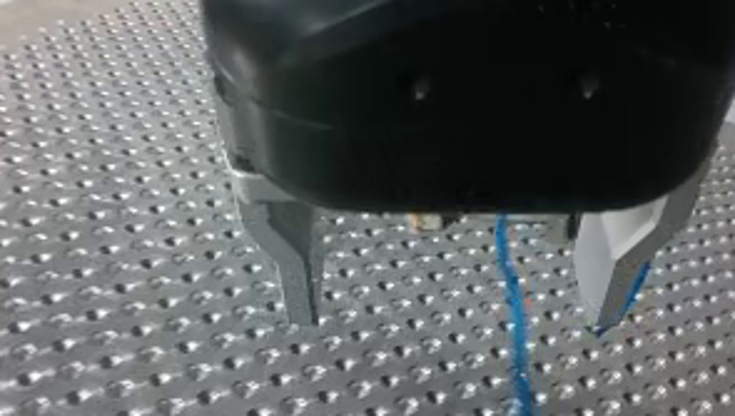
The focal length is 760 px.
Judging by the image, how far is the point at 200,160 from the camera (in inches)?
16.80

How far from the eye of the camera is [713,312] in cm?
38.8

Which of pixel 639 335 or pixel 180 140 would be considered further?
pixel 180 140

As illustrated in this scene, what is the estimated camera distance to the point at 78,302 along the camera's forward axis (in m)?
0.313

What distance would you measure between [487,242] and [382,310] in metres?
0.089

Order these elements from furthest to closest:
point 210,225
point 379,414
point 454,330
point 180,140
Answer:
point 180,140
point 210,225
point 454,330
point 379,414

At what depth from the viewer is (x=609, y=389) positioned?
1.059ft

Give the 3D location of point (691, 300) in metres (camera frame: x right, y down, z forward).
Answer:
(0.172, 0.049, 0.396)

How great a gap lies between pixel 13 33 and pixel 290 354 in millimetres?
344

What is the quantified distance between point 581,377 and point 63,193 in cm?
26.0

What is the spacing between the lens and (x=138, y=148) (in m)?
0.425

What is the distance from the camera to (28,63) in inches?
19.22

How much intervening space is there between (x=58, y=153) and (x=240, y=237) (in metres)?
0.114

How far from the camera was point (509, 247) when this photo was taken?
0.407 m

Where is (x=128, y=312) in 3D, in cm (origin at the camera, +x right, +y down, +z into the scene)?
(-10.0, 4.4, 31.8)

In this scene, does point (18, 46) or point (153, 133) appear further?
point (18, 46)

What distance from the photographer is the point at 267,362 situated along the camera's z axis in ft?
1.005

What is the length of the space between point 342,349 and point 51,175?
0.182 metres

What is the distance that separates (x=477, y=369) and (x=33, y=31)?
1.290 feet

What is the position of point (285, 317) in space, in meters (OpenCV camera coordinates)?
(-0.036, 0.047, 0.326)

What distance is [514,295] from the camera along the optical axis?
1.217 feet

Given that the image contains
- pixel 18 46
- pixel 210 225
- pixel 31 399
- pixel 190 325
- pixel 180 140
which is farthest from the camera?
pixel 18 46

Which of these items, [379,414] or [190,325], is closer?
[379,414]
